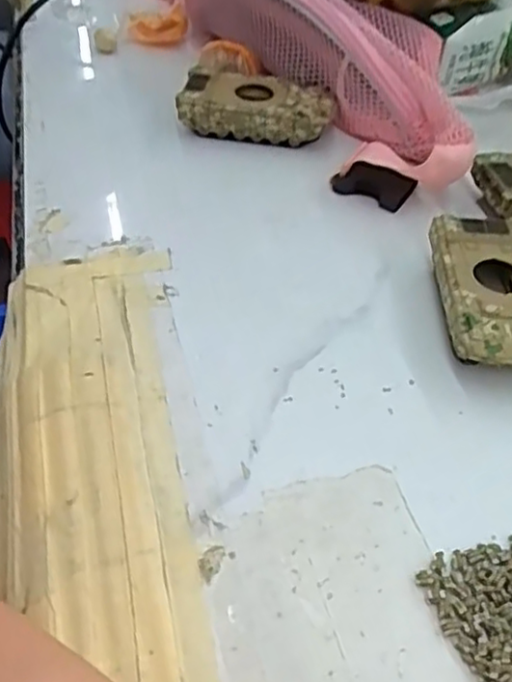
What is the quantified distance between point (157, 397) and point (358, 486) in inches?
3.77

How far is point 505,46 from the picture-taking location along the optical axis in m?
0.496

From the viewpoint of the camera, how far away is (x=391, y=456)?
28.1 cm

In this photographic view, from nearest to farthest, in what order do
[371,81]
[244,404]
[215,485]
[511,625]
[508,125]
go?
[511,625], [215,485], [244,404], [371,81], [508,125]

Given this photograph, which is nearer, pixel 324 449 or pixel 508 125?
pixel 324 449

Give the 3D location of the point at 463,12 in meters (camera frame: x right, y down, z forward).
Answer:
(0.140, -0.220, 0.480)

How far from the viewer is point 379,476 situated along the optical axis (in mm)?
273

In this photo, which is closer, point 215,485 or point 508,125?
point 215,485

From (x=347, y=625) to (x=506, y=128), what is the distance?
395mm

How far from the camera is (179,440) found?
28.1 centimetres

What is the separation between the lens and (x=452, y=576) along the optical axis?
0.787 feet

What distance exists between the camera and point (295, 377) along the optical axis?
1.017ft

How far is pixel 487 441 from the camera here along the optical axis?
0.289 m

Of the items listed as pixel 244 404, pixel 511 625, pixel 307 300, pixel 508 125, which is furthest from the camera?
pixel 508 125

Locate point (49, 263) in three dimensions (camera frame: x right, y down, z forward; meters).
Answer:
(-0.109, -0.040, 0.360)

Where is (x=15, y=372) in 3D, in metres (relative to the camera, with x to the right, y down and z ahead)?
(-0.109, 0.015, 0.305)

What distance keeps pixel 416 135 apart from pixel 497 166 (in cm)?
5.8

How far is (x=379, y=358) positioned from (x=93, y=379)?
0.132 meters

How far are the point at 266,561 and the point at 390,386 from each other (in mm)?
105

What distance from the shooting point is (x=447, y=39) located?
468 millimetres

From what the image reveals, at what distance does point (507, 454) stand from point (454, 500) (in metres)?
0.036

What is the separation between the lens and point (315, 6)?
44.0 centimetres

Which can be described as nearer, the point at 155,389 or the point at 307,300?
the point at 155,389
